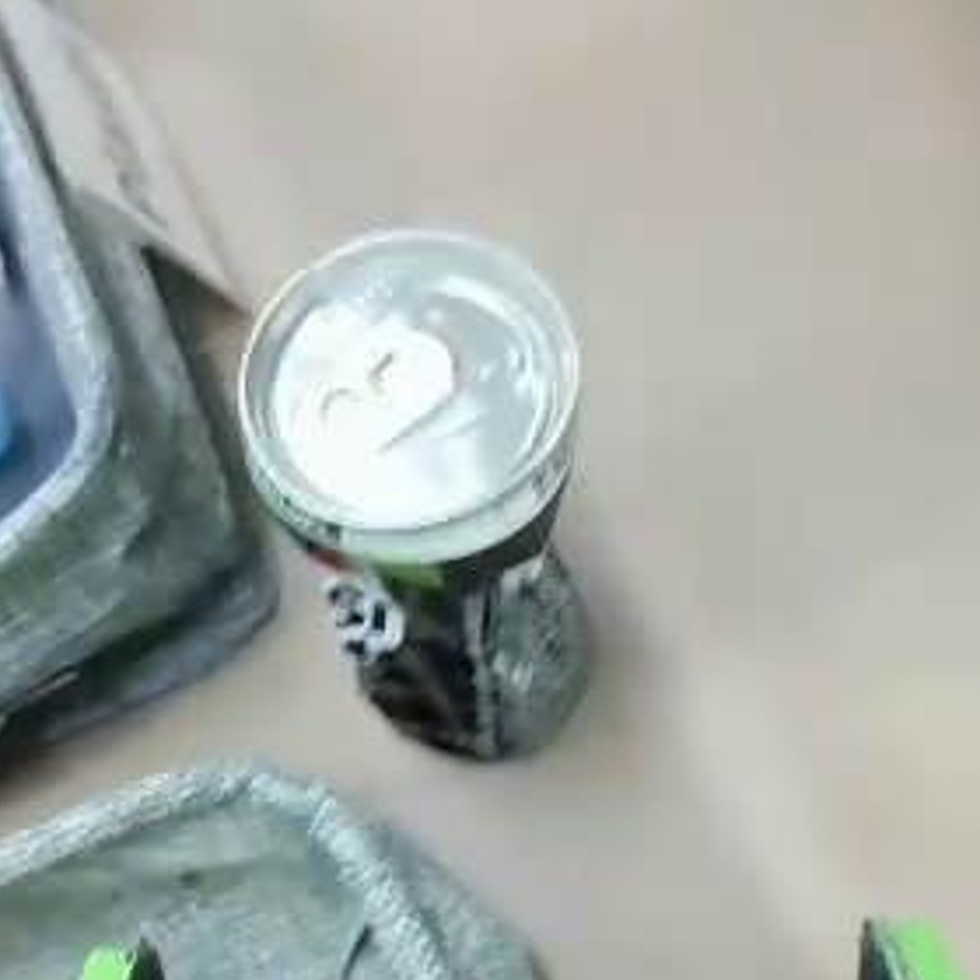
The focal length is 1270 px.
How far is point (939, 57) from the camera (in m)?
0.355
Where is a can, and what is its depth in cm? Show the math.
Pixel: (411, 369)
Opposite edges: (266, 505), (563, 487)
Size in pixels = sqrt((563 - 266)**2 + (505 - 487)**2) = 298 px
True size ~ 4.7 cm
Depth = focal length * true size / size in pixels = 1270 * 4.7 / 298 = 20.0 cm
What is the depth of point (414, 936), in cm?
20.9
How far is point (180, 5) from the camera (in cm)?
40.0
